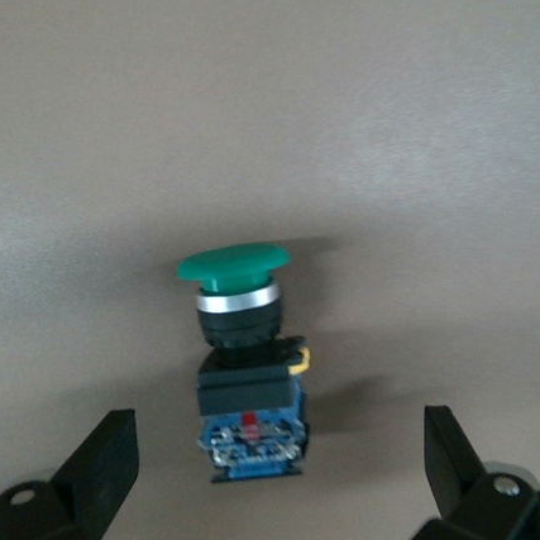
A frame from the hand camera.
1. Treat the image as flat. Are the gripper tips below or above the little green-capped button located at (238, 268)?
below
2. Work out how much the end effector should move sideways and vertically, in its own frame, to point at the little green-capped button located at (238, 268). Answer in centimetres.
1.4 centimetres left / 4.9 centimetres up
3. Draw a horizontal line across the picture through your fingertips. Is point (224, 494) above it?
no
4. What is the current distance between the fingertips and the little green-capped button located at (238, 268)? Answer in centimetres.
roughly 5.2 centimetres
